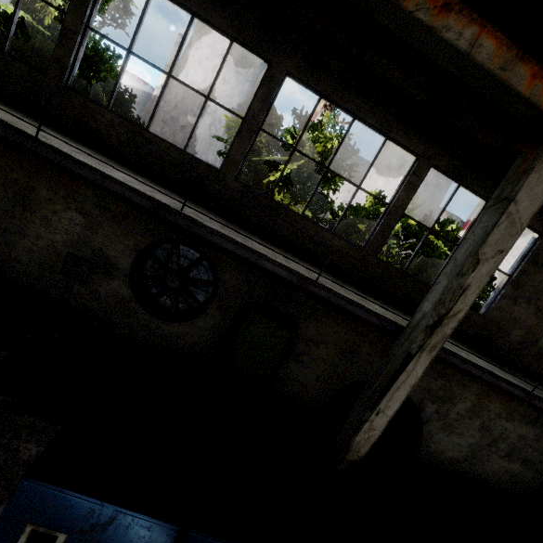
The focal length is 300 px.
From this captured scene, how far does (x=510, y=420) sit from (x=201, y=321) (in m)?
9.99

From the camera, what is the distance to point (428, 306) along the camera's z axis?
5168 millimetres

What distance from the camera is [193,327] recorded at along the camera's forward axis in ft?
25.9

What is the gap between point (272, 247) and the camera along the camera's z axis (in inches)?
266

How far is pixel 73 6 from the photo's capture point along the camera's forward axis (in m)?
6.17

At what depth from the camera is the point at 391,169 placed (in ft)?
250

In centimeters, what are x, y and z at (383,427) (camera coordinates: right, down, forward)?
(205, 285, 538)

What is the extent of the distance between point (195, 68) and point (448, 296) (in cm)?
7807

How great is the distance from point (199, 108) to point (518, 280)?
71137mm

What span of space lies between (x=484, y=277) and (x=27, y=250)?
9673 mm

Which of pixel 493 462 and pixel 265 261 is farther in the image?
pixel 493 462

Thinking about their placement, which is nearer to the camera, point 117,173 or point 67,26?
point 117,173

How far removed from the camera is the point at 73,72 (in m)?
6.53

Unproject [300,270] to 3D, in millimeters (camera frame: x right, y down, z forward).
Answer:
(521, -16, 5438)

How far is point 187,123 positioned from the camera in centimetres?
6487

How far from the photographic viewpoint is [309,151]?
1518cm

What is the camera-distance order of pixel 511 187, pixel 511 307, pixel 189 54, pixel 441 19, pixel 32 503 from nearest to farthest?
pixel 32 503 < pixel 441 19 < pixel 511 187 < pixel 511 307 < pixel 189 54

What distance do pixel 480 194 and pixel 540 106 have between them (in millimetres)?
3654

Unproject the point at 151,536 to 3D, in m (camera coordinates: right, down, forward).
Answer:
(-1.11, 2.44, 2.68)

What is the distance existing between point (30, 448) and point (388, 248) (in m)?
18.3

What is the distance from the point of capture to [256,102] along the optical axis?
678 cm

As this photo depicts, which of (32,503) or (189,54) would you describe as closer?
(32,503)

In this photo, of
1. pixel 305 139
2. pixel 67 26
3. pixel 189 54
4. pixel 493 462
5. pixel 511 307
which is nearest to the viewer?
pixel 67 26
